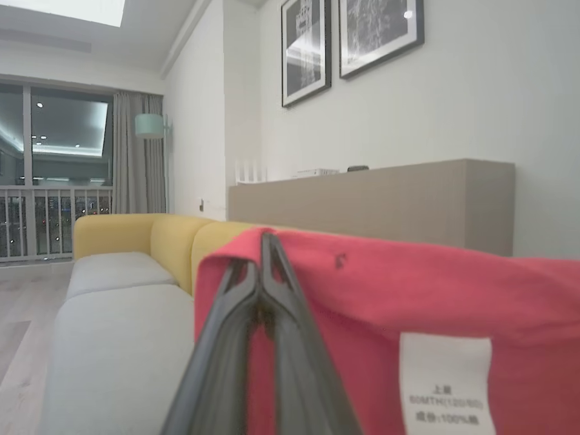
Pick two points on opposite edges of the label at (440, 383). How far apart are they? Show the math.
Physical span ≈ 2.6 cm
Endpoints: (400, 383), (487, 383)
Span in the image = 487 - 400 = 87 px
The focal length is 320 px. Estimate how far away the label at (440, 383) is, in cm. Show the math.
Distance from the camera = focal length × physical span / span in the image = 320 × 2.6 / 87 = 9.6 cm
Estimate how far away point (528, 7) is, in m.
0.830
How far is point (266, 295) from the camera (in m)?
0.078
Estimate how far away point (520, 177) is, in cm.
87.5
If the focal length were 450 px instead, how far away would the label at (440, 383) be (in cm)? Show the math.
Distance from the camera = focal length × physical span / span in the image = 450 × 2.6 / 87 = 13.4 cm
